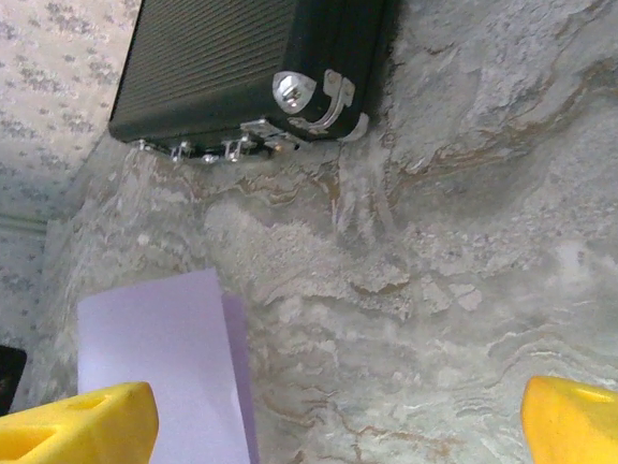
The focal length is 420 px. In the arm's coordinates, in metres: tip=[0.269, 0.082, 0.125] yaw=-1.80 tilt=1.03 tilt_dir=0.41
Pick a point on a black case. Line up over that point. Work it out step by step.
Black case: at (239, 69)
Spot straight below the gripper: (531, 386)
Offset right in the picture: about -0.110 m
Offset up in the picture: about 0.177 m
Picture right, in the arm's axes = (cos(yaw), sin(yaw)) = (cos(-1.80), sin(-1.80)) = (-0.227, -0.974)
Picture up, in the arm's axes = (-sin(yaw), cos(yaw)) = (0.974, -0.227)
Move = offset right * picture right + offset up * picture up = -0.110 * (-0.227, -0.974) + 0.177 * (0.974, -0.227) = (0.197, 0.067) m
Goal = tip + move = (0.269, 0.082) + (0.197, 0.067) = (0.466, 0.149) m
Length of the move = sqrt(0.197^2 + 0.067^2) = 0.208 m
Already lined up (within 0.02 m)? 0.208 >= 0.02, so no
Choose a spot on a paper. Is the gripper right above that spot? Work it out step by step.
Paper: at (160, 332)
Spot straight below the gripper: (531, 386)
Offset right in the picture: about -0.159 m
Offset up in the picture: about 0.029 m
Picture right, in the arm's axes = (cos(yaw), sin(yaw)) = (cos(-1.80), sin(-1.80)) = (-0.227, -0.974)
Picture up, in the arm's axes = (-sin(yaw), cos(yaw)) = (0.974, -0.227)
Move = offset right * picture right + offset up * picture up = -0.159 * (-0.227, -0.974) + 0.029 * (0.974, -0.227) = (0.064, 0.148) m
Goal = tip + move = (0.269, 0.082) + (0.064, 0.148) = (0.333, 0.230) m
Length of the move = sqrt(0.064^2 + 0.148^2) = 0.161 m
Lined up (within 0.02 m)? 0.161 >= 0.02, so no
